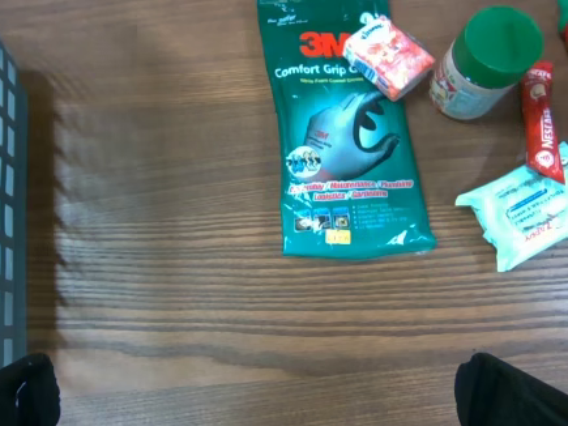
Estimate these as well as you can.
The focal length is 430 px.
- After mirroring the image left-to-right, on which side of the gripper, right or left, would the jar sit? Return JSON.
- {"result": "left"}
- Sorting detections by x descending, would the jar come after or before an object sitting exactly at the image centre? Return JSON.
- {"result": "before"}
